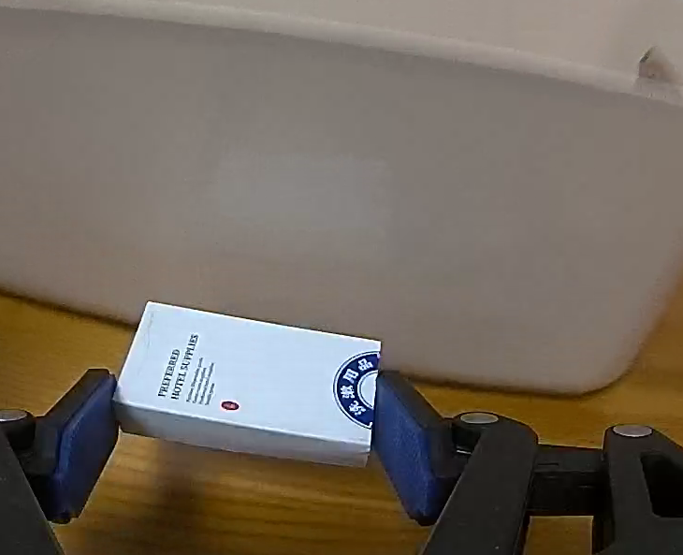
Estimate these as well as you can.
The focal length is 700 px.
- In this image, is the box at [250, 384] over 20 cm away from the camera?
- nope
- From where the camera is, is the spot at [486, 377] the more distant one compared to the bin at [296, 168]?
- yep
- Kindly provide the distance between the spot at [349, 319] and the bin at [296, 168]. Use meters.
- 0.055 m
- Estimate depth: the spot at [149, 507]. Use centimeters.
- 18.1 cm
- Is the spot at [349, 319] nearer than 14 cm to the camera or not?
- nope
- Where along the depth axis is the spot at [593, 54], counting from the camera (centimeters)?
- 31.3 cm
